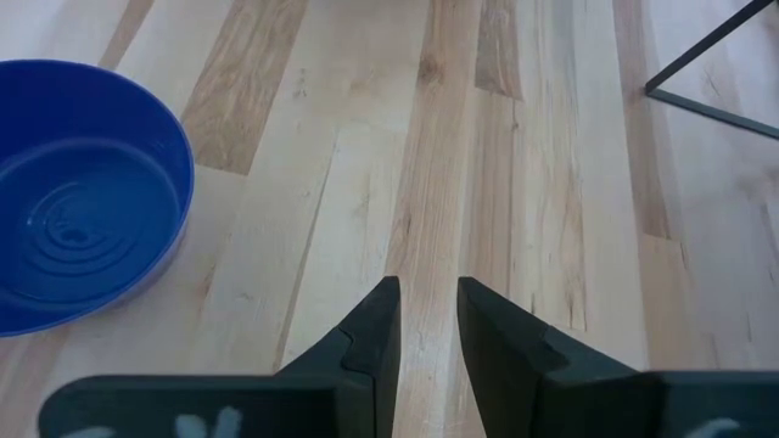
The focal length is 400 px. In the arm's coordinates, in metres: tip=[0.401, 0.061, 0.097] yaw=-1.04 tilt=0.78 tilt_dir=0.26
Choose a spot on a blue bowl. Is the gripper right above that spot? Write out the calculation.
Blue bowl: pixel (95, 153)
Spot straight below the gripper: (359, 331)
Error right in the picture ≈ -0.142 m
Error up in the picture ≈ 0.084 m
Picture right, in the arm's axes = (cos(yaw), sin(yaw)) = (cos(-1.04), sin(-1.04)) = (0.506, -0.862)
Picture up, in the arm's axes = (-sin(yaw), cos(yaw)) = (0.862, 0.506)
Move = error right × picture right + error up × picture up = -0.142 × (0.506, -0.862) + 0.084 × (0.862, 0.506) = (0.001, 0.165) m
New position = tip + move = (0.401, 0.061) + (0.001, 0.165) = (0.402, 0.226) m
Length of the move = √(0.001² + 0.165²) = 0.165 m
Lined up (within 0.02 m)? 0.165 ≥ 0.02, so no
